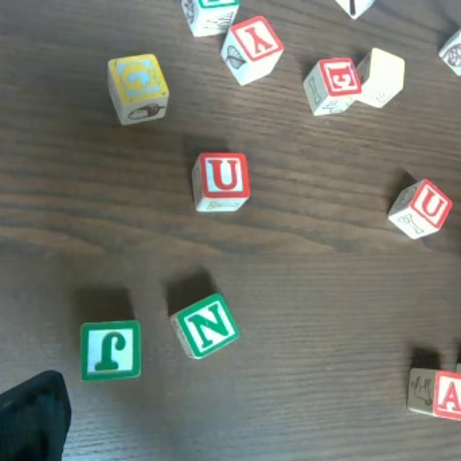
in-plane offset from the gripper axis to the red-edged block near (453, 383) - Right 12.3 cm / down 14.7 cm
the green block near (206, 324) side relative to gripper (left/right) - Left
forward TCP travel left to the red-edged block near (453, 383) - 15.6 cm
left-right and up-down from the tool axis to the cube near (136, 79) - Left 8.6 cm / up 4.4 cm
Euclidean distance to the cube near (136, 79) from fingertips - 23.6 cm
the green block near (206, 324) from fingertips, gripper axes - Left 3.9 cm / down 8.1 cm / forward 13.5 cm
